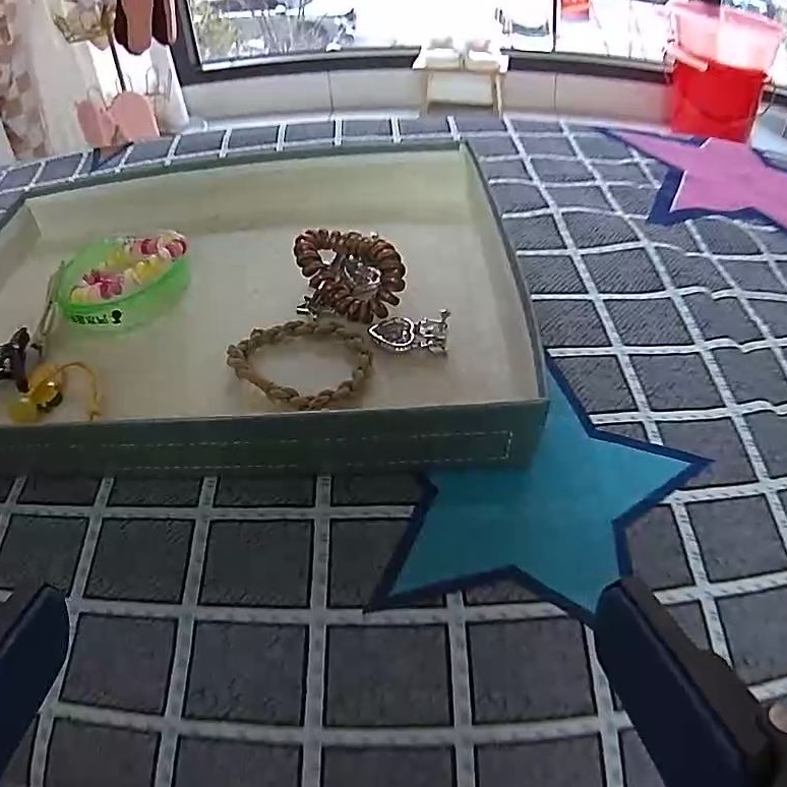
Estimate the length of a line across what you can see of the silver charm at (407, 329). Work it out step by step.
Actual span ≈ 3.4 cm
Edges: (369, 327), (446, 332)
Span in the image = √((446 - 369)² + (332 - 327)²) = 77 px
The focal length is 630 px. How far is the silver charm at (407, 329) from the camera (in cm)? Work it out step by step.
Depth = focal length × actual span / span in the image = 630 × 3.4 / 77 = 27.8 cm
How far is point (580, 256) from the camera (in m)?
0.308
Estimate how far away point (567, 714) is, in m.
0.158
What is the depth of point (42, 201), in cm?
37.1
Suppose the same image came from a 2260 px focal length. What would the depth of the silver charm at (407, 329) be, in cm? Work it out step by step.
Depth = focal length × actual span / span in the image = 2260 × 3.4 / 77 = 99.8 cm
